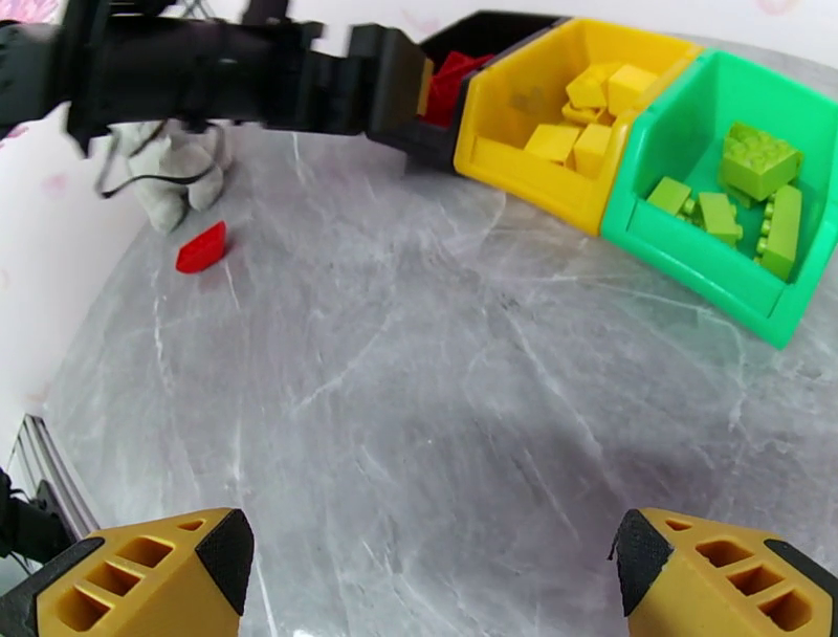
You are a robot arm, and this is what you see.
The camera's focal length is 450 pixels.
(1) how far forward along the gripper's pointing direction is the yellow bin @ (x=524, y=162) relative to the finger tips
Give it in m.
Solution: 0.21
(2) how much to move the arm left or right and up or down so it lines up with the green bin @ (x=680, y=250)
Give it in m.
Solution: 0.12 right, 0.03 up
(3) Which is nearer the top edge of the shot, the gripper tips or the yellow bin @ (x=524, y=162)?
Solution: The yellow bin @ (x=524, y=162).
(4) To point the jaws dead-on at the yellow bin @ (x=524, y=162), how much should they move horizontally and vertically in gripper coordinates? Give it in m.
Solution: 0.06 right, 0.05 up
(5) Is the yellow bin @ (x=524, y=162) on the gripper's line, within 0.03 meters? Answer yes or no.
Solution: No.
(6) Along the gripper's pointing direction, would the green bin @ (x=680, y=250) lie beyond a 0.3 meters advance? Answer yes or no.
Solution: No.
